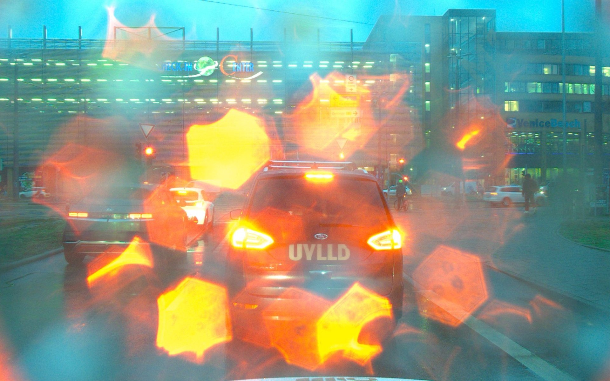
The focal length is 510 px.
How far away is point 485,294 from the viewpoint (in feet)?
25.3

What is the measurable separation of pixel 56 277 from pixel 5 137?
8300 centimetres

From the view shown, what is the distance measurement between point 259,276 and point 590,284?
5729 mm

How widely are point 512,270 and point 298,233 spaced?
6022mm

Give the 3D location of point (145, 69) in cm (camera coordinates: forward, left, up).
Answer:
(2511, 808, 549)

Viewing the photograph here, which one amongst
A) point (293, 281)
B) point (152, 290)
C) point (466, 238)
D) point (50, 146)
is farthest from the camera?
point (50, 146)

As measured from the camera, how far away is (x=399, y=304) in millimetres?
4771

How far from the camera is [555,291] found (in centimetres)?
767

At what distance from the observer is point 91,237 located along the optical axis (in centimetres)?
954

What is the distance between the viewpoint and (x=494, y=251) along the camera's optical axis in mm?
11169

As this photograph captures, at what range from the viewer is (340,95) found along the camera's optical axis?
2715cm

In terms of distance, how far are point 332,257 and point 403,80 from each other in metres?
23.2

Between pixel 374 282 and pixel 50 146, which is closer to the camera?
pixel 374 282

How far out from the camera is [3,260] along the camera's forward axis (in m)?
9.81

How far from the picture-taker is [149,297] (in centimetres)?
975

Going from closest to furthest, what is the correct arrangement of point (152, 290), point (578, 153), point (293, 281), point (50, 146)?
point (293, 281) < point (152, 290) < point (578, 153) < point (50, 146)

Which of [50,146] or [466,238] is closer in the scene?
[466,238]

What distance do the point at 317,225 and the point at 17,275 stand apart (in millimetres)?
6866

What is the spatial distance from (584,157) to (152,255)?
14486 mm

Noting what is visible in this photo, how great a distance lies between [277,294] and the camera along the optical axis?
4625 mm

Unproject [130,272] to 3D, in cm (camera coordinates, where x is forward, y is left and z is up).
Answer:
(964, 338, -153)

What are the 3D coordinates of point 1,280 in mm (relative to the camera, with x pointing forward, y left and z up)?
(8368, 5026, -1442)

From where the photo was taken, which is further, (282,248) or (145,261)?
(145,261)
